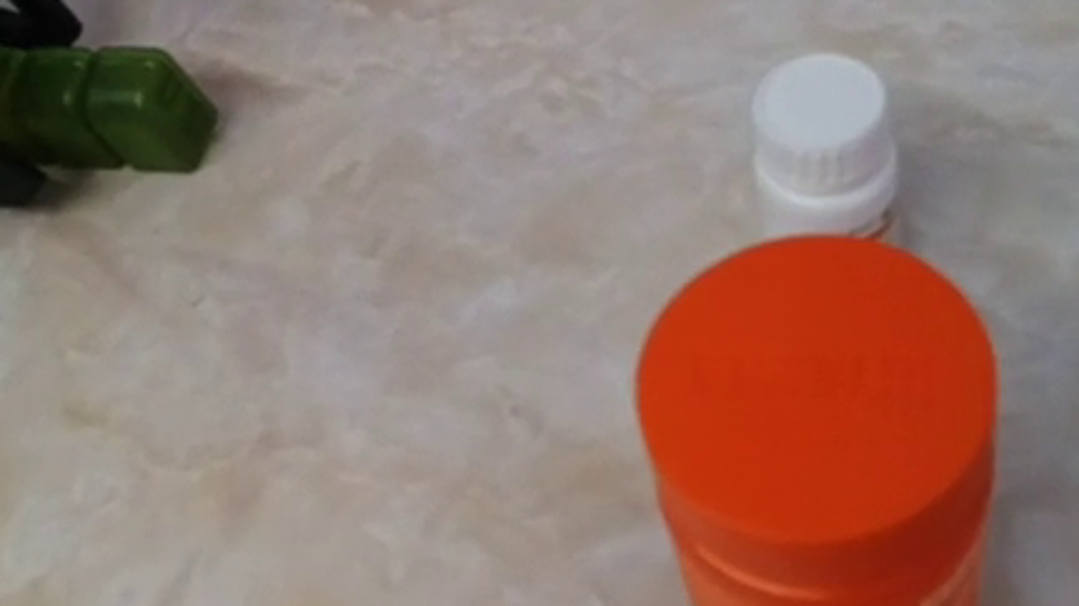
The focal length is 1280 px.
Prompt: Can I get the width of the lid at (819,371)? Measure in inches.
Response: 1.9

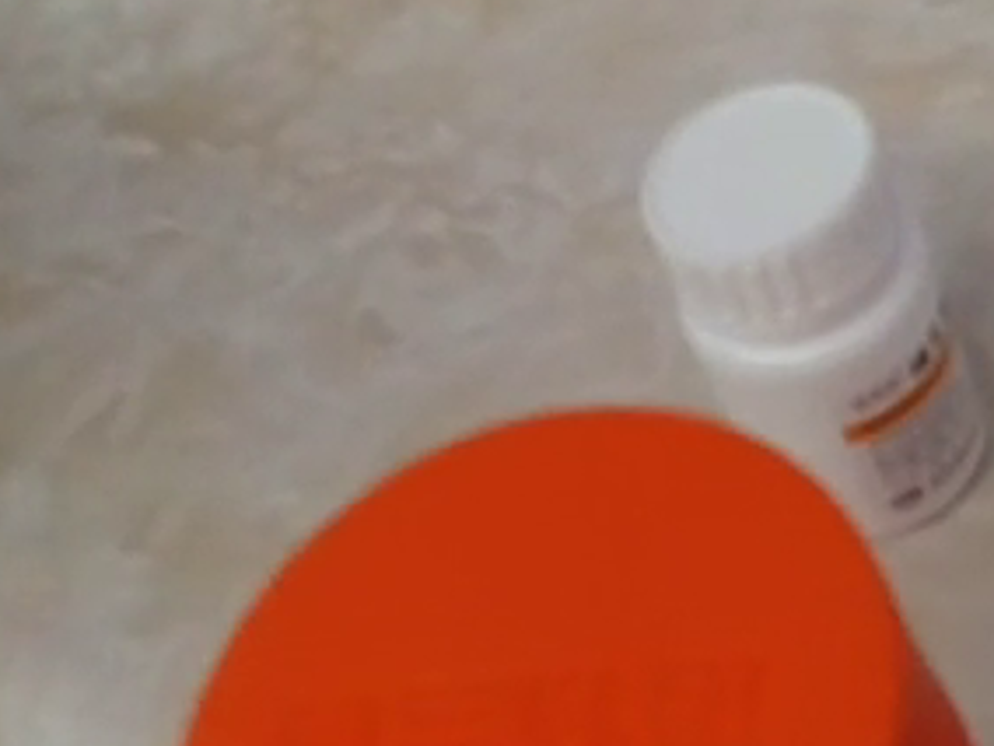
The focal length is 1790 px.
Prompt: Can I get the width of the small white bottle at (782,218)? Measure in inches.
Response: 1.2

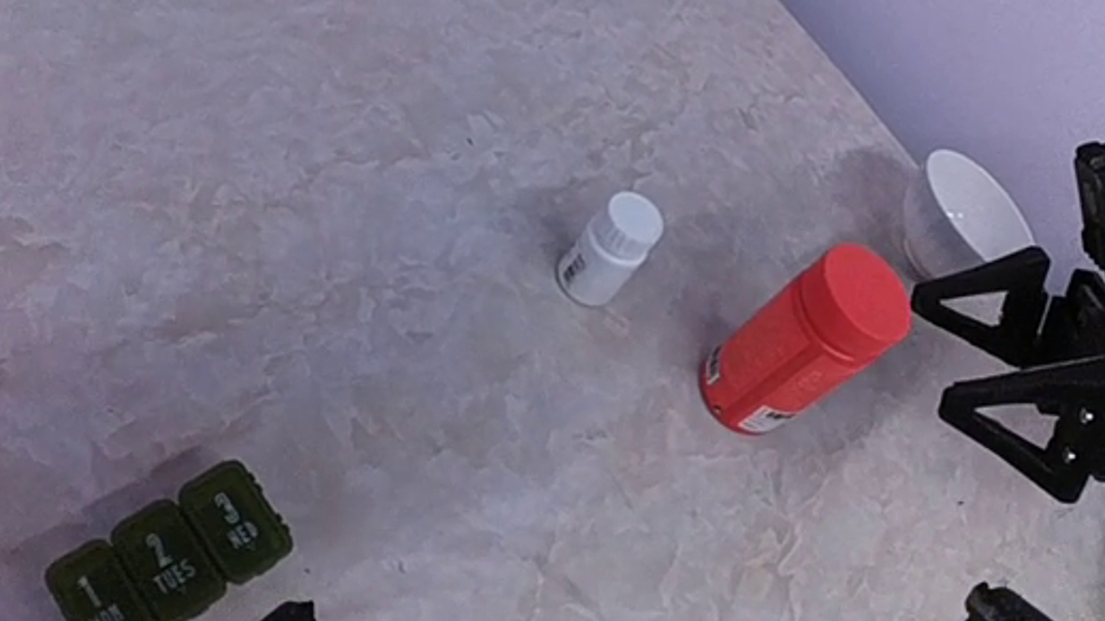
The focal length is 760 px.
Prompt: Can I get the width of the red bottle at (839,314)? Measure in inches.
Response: 1.9

